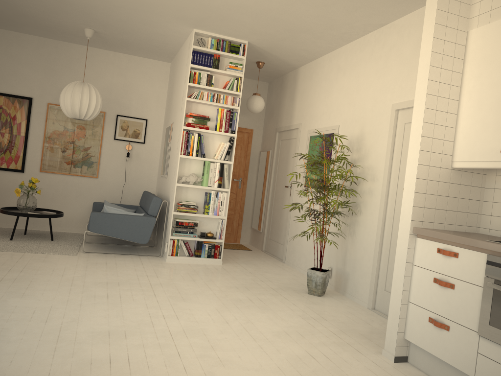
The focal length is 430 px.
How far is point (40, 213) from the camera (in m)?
5.69
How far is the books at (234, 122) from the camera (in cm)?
568.7
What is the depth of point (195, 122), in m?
5.51
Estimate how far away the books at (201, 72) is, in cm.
552.4
